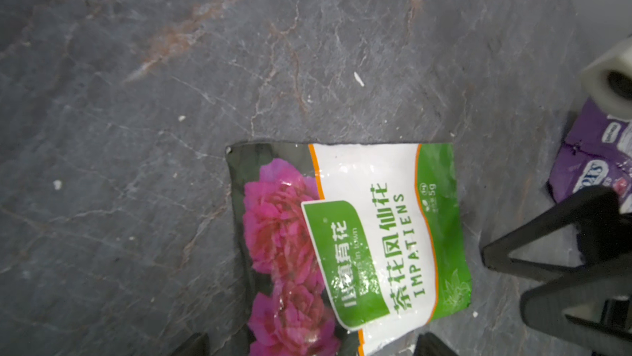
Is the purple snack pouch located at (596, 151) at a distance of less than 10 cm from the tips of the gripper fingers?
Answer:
No
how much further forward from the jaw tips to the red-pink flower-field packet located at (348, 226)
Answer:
45 mm
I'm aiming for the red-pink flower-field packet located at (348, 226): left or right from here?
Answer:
Right
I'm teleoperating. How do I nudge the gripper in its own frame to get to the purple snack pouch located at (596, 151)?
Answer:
272 mm to the right; 24 mm up; 165 mm forward
